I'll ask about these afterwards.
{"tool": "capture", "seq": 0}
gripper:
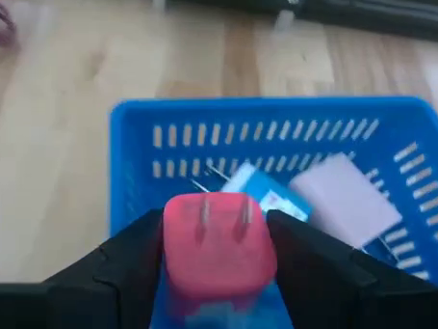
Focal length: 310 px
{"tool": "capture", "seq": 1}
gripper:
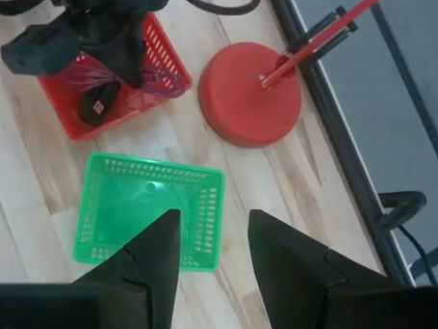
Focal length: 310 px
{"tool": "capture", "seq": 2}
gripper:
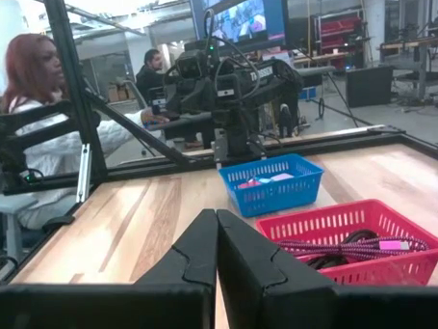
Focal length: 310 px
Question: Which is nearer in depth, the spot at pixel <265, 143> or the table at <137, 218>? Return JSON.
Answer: {"result": "table at <137, 218>"}

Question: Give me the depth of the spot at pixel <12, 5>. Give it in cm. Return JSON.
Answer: {"result_cm": 320.5}

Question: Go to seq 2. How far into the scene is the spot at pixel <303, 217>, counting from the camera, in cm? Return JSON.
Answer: {"result_cm": 38.7}

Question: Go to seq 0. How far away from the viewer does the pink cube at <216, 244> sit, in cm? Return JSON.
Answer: {"result_cm": 9.0}

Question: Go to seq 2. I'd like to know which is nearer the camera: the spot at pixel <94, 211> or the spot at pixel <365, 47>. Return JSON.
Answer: {"result": "spot at pixel <94, 211>"}

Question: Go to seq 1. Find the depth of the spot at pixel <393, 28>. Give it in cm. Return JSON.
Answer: {"result_cm": 186.4}

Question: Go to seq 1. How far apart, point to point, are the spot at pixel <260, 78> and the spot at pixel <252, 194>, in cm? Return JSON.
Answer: {"result_cm": 15.3}

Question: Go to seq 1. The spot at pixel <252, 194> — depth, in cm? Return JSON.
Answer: {"result_cm": 43.8}

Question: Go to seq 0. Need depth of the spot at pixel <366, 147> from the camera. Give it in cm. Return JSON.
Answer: {"result_cm": 19.0}

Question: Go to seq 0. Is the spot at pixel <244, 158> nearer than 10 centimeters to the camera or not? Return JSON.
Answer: {"result": false}

